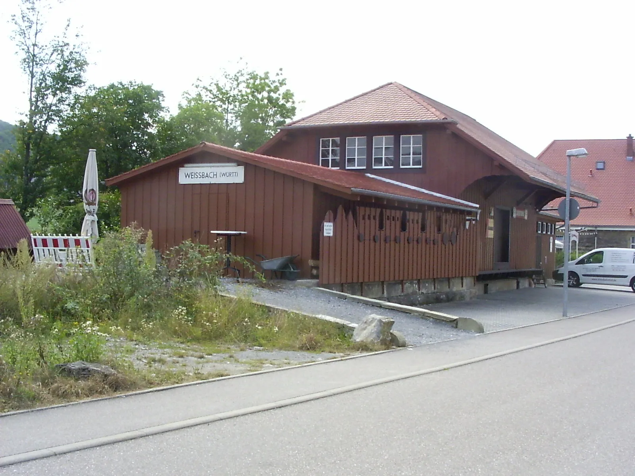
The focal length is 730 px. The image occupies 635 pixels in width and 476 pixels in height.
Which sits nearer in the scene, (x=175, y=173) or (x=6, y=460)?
(x=6, y=460)

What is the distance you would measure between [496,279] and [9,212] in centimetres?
1775

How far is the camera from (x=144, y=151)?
38.4m

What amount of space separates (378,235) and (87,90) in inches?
722

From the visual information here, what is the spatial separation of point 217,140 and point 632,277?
32.7m

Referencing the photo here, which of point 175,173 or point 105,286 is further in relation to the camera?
point 175,173

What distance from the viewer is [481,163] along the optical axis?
24.6 m

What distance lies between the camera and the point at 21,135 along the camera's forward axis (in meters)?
29.3

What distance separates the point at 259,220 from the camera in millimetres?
17641

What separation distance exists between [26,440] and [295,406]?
8.53 feet

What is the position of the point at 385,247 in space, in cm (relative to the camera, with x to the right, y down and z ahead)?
(173, 25, 1861)

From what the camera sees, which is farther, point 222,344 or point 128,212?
point 128,212

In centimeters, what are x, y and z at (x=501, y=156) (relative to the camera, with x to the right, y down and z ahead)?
(590, -261, 2359)

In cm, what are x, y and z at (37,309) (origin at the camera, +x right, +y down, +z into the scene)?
(-443, 113, 1161)

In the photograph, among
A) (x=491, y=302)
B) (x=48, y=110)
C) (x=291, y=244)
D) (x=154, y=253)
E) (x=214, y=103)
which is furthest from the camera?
(x=214, y=103)

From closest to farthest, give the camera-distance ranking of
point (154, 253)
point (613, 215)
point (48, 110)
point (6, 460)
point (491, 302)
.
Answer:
point (6, 460)
point (154, 253)
point (491, 302)
point (48, 110)
point (613, 215)

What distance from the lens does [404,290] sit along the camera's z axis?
65.4 ft

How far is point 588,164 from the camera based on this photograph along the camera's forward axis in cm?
5316

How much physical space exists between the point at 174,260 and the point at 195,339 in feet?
8.45

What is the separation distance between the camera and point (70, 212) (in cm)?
3053

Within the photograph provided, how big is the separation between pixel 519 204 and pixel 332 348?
69.7ft

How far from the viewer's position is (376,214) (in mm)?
18281

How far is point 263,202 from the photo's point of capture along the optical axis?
1759 centimetres
